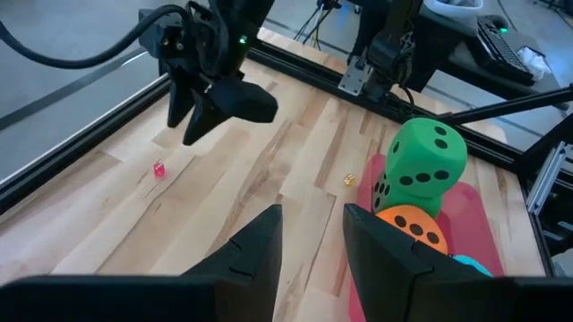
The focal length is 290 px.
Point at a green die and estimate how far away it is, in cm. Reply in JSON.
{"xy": [426, 156], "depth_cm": 34.1}
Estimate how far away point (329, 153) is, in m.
0.54
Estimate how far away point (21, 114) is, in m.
1.48
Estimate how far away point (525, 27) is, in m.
3.91
